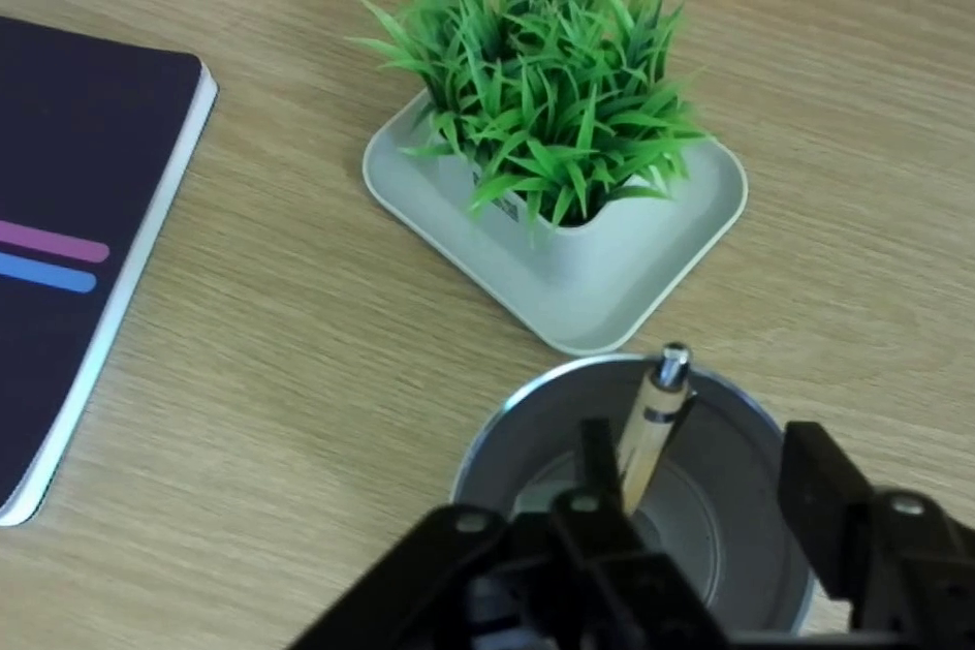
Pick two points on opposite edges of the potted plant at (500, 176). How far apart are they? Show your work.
True size ≈ 15.4 cm
Edges: (366, 176), (744, 176)
Size in pixels = 744 - 366 = 378 px
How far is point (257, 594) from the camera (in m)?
0.274
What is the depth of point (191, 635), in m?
0.271
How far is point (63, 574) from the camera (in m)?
0.277
